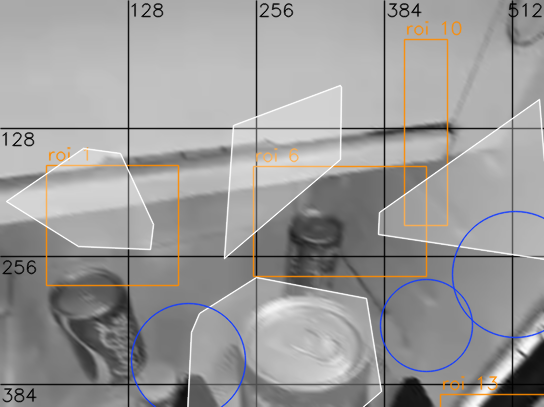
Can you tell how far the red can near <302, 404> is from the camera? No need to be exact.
15 cm.
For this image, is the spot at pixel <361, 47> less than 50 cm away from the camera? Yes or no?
Yes.
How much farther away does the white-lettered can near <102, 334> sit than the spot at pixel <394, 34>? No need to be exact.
11 cm.
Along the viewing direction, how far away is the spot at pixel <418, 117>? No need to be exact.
25 cm.
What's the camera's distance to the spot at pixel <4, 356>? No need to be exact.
38 cm.
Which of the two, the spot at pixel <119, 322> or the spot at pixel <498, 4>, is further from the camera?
The spot at pixel <119, 322>.
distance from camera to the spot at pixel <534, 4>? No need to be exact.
23 cm.
